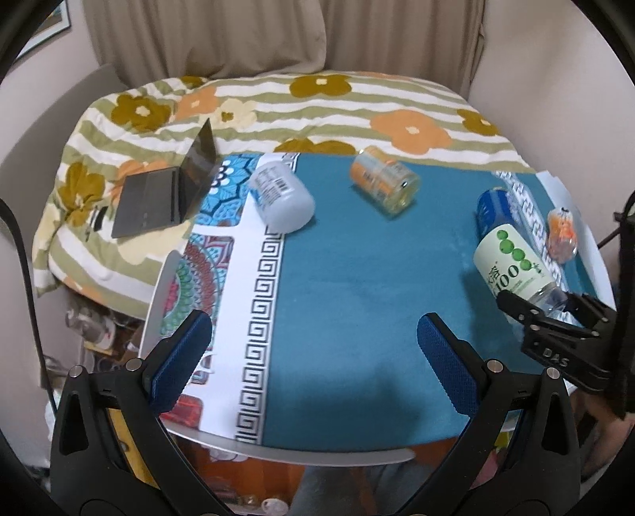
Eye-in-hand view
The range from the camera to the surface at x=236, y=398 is 197 millimeters.
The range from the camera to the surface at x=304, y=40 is 890 millimeters.
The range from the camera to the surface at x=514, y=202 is 250 millimeters.
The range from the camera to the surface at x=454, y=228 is 300 millimeters.
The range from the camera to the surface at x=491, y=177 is 367 millimeters.
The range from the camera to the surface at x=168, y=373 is 65 millimeters.
